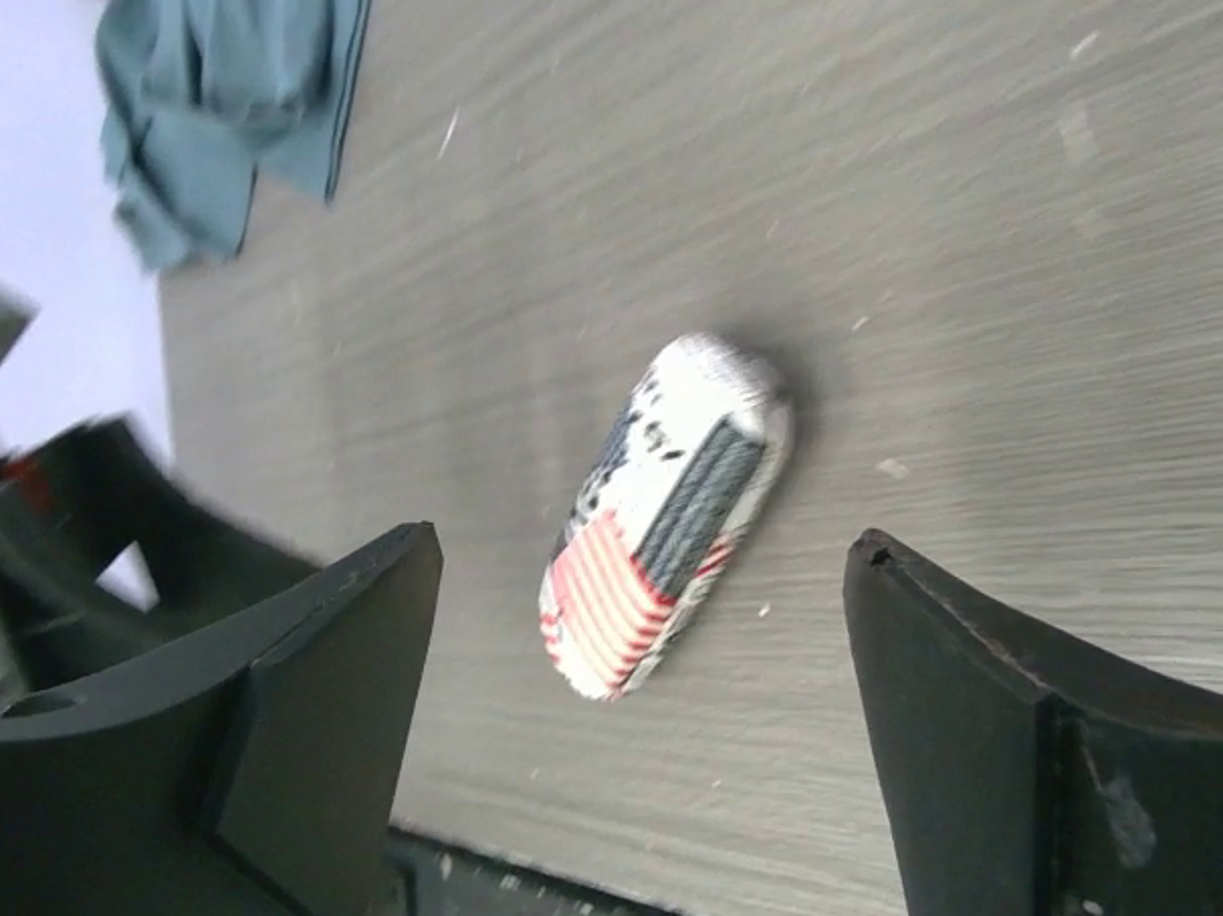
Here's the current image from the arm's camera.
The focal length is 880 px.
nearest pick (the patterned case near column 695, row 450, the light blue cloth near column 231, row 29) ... the patterned case
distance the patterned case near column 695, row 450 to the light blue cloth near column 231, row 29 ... 466 mm
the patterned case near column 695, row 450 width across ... 63 mm
